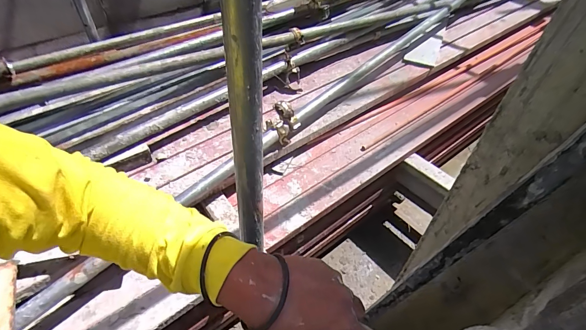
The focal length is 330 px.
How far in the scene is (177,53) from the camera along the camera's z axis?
1.29 m

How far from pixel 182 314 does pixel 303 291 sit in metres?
0.80

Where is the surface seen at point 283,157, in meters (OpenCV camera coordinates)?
(-0.038, -0.028, 1.310)

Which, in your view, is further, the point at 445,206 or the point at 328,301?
the point at 445,206

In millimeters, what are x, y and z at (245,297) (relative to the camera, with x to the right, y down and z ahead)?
(-40, 113, 286)

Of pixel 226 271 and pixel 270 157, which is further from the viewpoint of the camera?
pixel 270 157

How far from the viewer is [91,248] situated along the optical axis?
0.34 meters

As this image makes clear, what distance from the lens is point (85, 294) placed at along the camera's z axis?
37.08 inches

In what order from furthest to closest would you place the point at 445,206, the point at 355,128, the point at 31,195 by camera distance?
the point at 355,128 > the point at 445,206 > the point at 31,195

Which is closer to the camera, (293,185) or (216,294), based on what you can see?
(216,294)

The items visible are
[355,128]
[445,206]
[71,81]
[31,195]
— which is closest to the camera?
[31,195]

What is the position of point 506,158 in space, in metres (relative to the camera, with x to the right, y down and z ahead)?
(0.306, -0.010, 0.487)

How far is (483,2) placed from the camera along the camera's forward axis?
7.113 feet

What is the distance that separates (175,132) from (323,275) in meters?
1.19

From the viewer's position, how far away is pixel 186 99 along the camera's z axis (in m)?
1.29

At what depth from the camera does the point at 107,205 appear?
0.33 m

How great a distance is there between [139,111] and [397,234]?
1269mm

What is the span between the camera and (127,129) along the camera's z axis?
45.65 inches

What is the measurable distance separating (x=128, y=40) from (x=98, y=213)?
1.56 metres

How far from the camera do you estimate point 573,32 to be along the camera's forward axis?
1.195ft

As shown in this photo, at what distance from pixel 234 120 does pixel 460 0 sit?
1.81 metres

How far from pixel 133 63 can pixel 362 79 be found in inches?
37.31

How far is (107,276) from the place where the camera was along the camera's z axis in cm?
97.4
